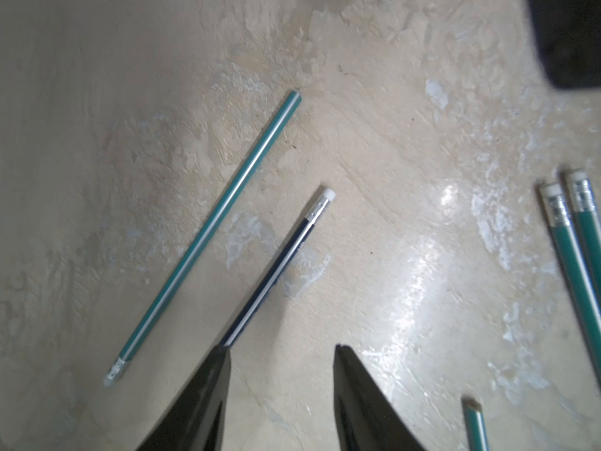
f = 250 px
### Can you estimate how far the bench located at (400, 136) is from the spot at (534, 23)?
8.2 cm

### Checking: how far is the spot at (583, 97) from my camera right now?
13.3 cm

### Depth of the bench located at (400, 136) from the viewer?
13.2 cm

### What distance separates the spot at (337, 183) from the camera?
13.2 cm

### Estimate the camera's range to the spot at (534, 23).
13.1 cm

